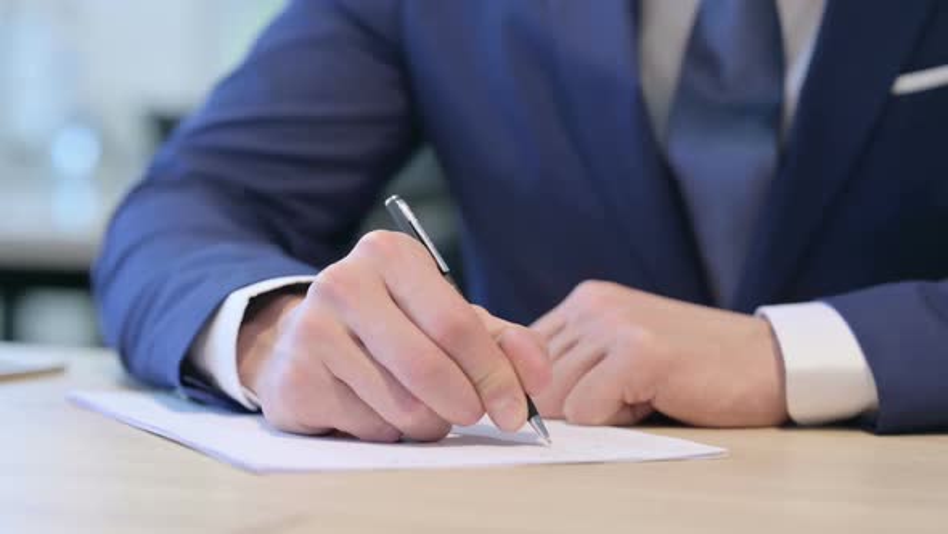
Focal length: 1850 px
- the white sheet of paper seen at (354, 454) end-to-end length: 28.5 cm
- longest extent of the silver pen seen at (444, 269): 13.2 cm
